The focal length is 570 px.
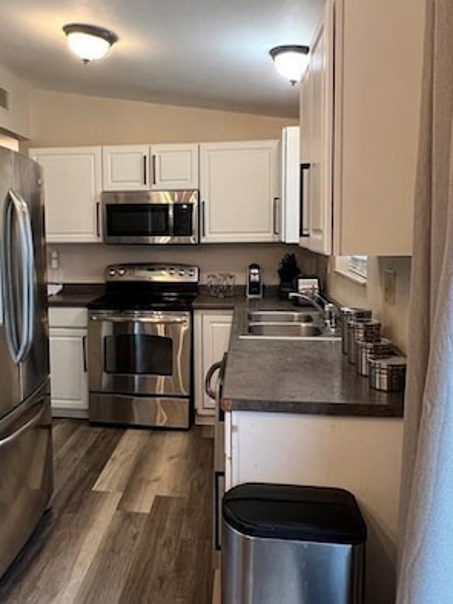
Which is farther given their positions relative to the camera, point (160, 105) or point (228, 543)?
point (160, 105)

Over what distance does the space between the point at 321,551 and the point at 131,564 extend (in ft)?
4.05

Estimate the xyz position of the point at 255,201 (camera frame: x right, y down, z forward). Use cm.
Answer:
(19, -77, 429)

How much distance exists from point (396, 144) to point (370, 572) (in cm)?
129

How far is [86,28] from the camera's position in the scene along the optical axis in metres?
2.76

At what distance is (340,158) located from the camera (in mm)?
1689

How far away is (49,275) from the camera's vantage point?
4.76 metres

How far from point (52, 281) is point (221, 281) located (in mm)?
1442

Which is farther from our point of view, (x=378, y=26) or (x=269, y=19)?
(x=269, y=19)

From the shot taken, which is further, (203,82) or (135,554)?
(203,82)

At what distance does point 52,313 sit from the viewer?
4.12 m

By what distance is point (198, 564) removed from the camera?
250 cm

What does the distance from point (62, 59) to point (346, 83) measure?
2474 mm

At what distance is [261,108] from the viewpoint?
4338 mm

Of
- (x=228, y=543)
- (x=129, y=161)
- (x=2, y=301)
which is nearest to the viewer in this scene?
(x=228, y=543)

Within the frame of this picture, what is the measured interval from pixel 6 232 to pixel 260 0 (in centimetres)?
141

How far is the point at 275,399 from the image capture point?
5.81 ft

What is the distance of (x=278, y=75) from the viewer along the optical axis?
11.2 feet

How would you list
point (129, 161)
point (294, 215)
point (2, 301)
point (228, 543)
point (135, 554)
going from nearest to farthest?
1. point (228, 543)
2. point (2, 301)
3. point (135, 554)
4. point (294, 215)
5. point (129, 161)

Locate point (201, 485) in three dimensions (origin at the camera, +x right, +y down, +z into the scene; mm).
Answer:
(-158, 1021, 3256)

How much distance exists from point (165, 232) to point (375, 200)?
8.93 feet

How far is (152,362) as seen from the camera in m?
4.06

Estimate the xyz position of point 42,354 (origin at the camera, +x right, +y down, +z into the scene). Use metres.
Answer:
(-0.89, 0.25, 2.65)
